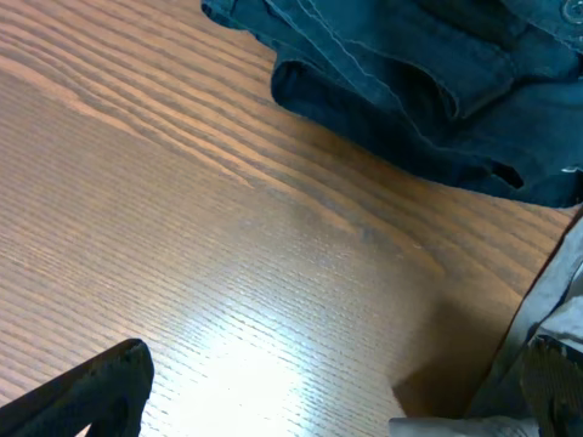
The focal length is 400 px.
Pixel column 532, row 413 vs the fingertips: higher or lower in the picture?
lower

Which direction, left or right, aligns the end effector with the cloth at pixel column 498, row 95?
right

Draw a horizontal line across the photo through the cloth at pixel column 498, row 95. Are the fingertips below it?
yes

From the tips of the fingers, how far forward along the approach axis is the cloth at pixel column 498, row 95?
about 13.4 centimeters

